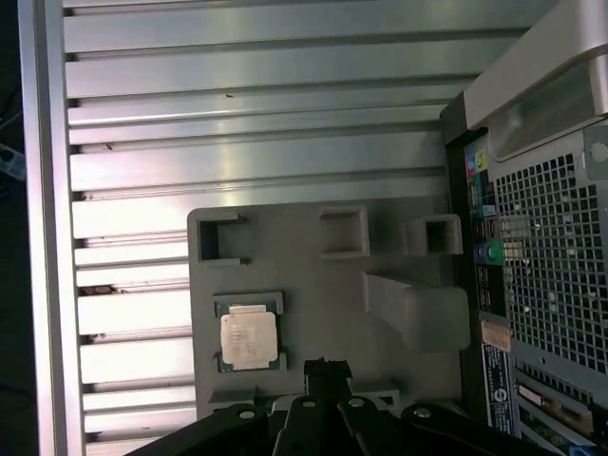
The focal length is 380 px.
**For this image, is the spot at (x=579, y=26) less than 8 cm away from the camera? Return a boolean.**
false

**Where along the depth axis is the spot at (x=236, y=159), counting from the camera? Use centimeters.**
It's about 31.7 cm away.

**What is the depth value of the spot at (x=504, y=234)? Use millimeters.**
It's 258 mm away.

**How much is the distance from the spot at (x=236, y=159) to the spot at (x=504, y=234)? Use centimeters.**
They're about 21.4 cm apart.

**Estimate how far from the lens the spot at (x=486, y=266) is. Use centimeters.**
Maybe 28.4 cm.

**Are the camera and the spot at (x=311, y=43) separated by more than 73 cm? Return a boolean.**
false

